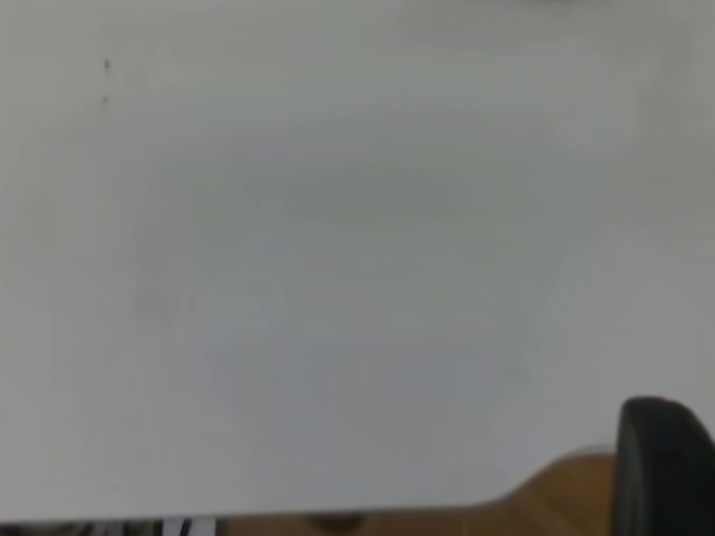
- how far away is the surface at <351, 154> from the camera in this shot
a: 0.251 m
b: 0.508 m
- b
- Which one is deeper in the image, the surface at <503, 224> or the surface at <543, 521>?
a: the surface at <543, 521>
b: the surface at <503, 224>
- a
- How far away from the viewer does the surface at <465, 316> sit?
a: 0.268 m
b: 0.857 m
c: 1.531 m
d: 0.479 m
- d
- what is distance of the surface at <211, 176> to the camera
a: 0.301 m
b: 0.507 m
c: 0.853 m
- b
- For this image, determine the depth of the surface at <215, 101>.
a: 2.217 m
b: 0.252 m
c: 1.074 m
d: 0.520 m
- d
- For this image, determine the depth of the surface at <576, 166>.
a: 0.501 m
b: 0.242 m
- a
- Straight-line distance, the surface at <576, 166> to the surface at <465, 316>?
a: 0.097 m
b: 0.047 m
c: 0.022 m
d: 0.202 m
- a
